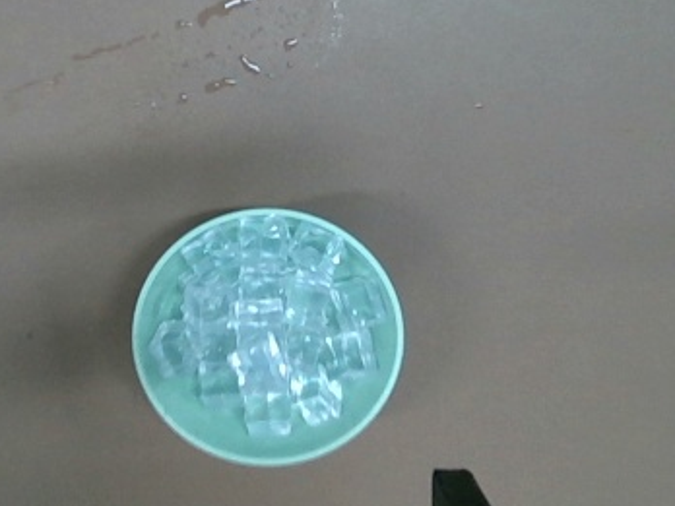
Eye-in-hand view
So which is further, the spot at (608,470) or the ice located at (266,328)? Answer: The spot at (608,470)
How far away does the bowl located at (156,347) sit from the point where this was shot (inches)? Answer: About 14.6 in
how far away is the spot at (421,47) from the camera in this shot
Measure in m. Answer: About 0.397 m
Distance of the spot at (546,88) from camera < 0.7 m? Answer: Yep
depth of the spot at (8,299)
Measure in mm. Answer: About 410 mm
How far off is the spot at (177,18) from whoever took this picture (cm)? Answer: About 38.1 cm
